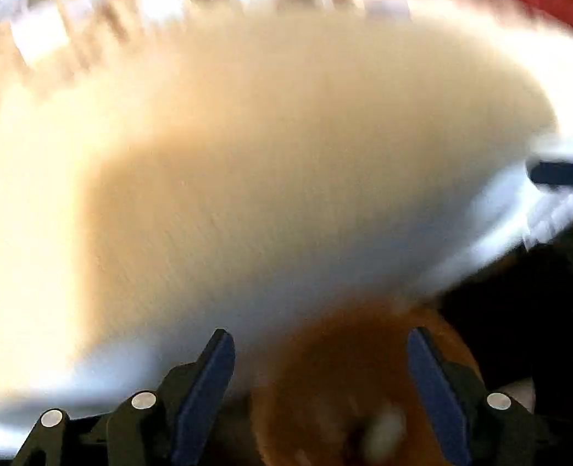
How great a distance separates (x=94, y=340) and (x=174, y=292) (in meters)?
0.039

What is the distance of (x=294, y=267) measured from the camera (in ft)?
0.444

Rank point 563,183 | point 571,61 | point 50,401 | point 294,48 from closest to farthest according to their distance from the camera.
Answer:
point 50,401 → point 563,183 → point 294,48 → point 571,61

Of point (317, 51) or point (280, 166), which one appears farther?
point (317, 51)

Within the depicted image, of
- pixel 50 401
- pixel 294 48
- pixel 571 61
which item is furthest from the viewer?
pixel 571 61

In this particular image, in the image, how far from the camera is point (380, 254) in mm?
159

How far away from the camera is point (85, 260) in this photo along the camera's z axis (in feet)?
0.354

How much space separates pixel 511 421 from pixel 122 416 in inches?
3.73

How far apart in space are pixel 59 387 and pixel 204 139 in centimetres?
12.0

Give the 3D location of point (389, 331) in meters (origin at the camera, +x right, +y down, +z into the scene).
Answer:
(0.112, 0.107, 0.348)

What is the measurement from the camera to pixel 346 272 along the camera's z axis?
15.6 centimetres

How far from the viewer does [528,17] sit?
0.341 metres

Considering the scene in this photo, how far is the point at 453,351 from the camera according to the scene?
309mm

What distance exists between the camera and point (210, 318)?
5.08 inches

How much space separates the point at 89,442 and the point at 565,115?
308 mm

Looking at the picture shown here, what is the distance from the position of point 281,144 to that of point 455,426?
11.3cm

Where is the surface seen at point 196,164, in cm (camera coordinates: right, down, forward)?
(-3.4, -2.6, 12.4)

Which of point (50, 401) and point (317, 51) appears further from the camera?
point (317, 51)

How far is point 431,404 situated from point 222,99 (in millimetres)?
145

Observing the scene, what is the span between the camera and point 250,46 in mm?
173

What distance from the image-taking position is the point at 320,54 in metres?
0.167

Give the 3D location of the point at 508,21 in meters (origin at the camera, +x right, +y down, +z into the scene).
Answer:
(0.238, -0.245, 0.262)
